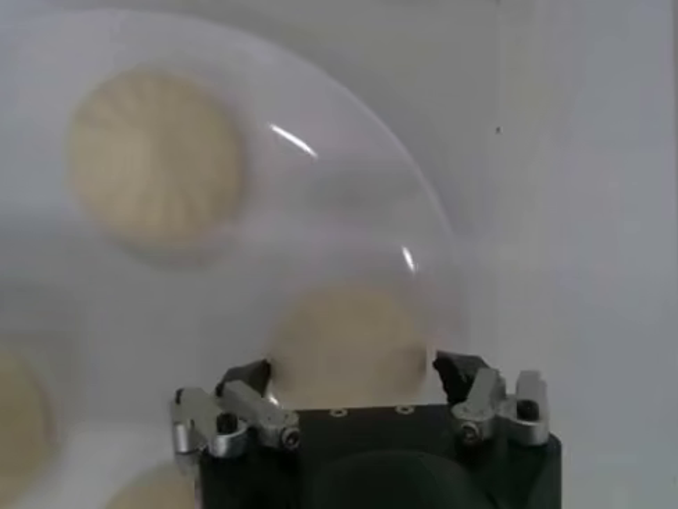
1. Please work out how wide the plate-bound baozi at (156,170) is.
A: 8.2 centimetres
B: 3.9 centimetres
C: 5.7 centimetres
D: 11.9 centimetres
A
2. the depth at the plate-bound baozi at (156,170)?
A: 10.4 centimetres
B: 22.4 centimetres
B
